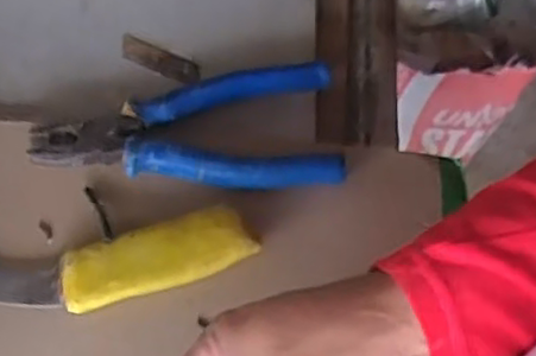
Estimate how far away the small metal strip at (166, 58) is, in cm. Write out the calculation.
Edge pixels: (122, 44), (200, 78)
Real size across the view ≈ 5.8 cm
Apparent size = √((200 − 122)² + (78 − 44)²) = 85 px
Focal length ≈ 830 px
Distance = focal length × real size / apparent size = 830 × 5.8 / 85 = 56.6 cm
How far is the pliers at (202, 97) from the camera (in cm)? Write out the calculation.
Edge pixels: (28, 150), (345, 176)
Real size across the view ≈ 19.4 cm
Apparent size = √((345 − 28)² + (176 − 150)²) = 318 px
Distance = focal length × real size / apparent size = 830 × 19.4 / 318 = 50.6 cm
